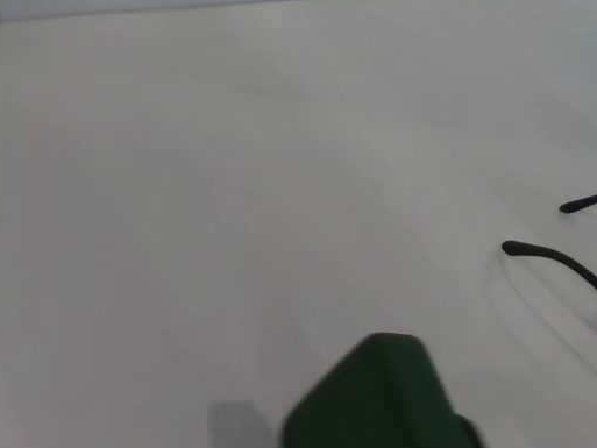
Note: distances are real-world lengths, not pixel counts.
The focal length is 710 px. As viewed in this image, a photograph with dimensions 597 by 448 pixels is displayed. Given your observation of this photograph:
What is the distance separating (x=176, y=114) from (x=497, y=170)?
7.62 inches

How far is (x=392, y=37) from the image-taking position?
19.33 inches

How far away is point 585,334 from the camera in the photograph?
1.175ft

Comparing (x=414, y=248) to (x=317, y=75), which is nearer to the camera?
(x=414, y=248)

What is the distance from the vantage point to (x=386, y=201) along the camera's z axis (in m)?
0.373

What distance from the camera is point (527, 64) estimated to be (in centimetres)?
53.4

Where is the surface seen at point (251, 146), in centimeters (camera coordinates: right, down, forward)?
(-2.4, -4.0, 36.6)

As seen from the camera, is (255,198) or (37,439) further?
(255,198)

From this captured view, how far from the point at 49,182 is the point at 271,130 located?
12.4 cm

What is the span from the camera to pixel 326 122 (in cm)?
40.1

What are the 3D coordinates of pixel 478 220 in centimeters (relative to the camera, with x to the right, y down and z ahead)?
(9.8, -0.2, 38.9)

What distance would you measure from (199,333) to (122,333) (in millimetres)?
30

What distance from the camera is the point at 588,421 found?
32.0 cm

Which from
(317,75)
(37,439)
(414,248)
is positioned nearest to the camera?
(37,439)

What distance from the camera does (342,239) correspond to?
1.125 feet

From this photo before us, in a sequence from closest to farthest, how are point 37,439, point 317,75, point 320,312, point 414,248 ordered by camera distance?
point 37,439 < point 320,312 < point 414,248 < point 317,75

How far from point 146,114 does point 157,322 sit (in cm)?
12.3

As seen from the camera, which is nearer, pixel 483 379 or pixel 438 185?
pixel 483 379

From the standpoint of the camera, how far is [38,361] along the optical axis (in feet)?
0.819

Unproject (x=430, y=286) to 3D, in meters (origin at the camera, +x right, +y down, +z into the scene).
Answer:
(0.063, 0.030, 0.342)

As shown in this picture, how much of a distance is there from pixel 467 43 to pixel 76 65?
0.291 metres

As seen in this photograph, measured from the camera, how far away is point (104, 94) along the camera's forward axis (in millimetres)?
353

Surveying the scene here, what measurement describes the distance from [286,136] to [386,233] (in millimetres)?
76
